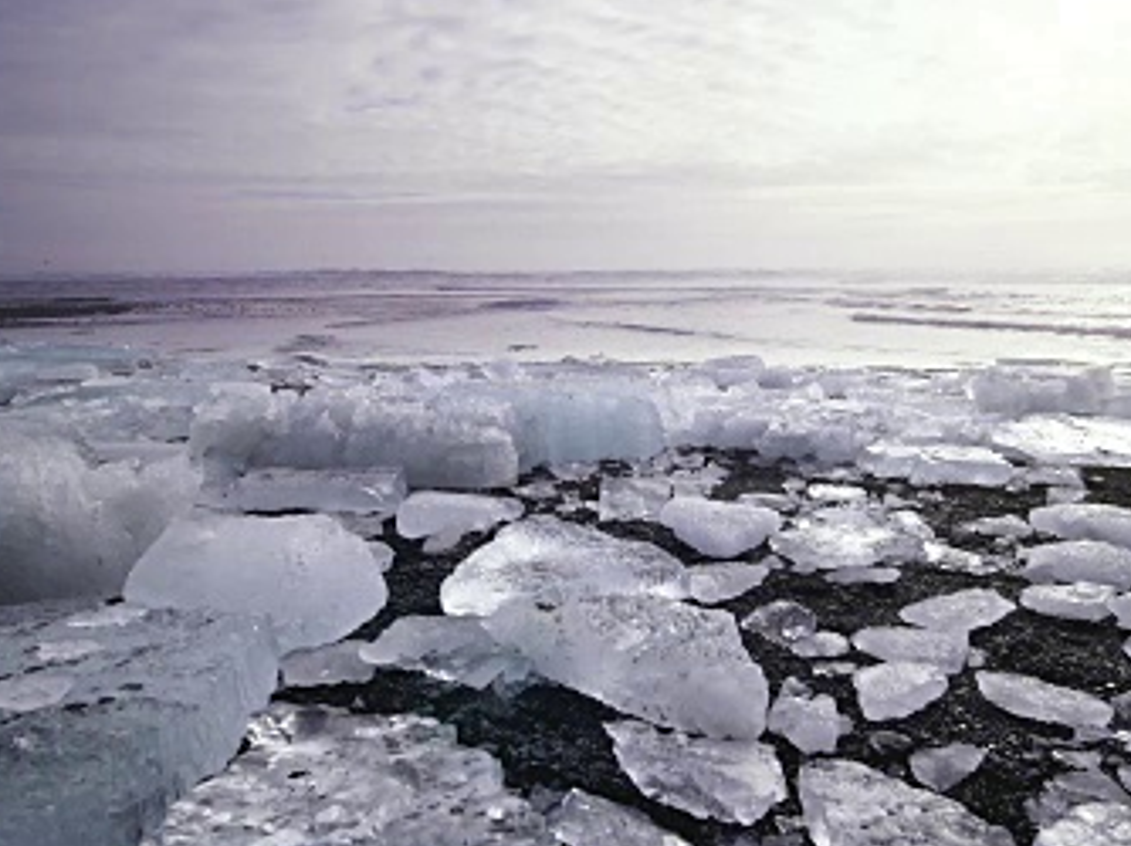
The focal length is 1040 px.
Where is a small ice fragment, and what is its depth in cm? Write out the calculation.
Position in the image: (699, 773)
Edges: (611, 746), (783, 796)
Size in pixels = sqrt((783 - 611)^2 + (796 - 746)^2) = 179 px
Real size: about 33.1 cm
Distance from the camera = focal length * real size / size in pixels = 1040 * 33.1 / 179 = 192.3 cm
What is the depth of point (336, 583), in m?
2.512
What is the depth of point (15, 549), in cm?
251.4
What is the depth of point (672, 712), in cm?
209.1
